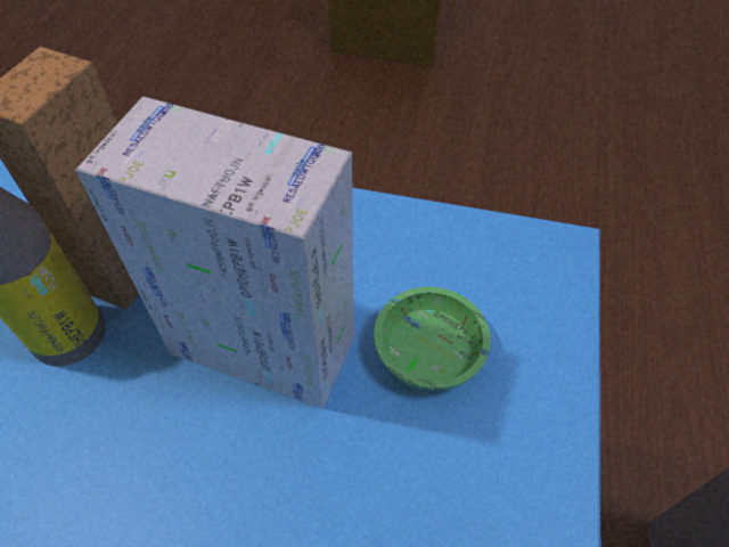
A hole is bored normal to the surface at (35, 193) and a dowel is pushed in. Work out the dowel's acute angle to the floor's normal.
approx. 90 deg
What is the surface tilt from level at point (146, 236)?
approx. 90 deg
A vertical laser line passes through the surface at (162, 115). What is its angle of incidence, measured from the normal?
approx. 0 deg
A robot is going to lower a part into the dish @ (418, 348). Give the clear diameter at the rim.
approx. 2.6 inches
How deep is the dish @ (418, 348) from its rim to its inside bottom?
approx. 0.5 inches
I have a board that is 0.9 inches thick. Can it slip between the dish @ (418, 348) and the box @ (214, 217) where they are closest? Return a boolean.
false
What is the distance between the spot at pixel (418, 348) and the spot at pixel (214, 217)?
approx. 7.6 inches
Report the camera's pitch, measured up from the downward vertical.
approx. 36 deg
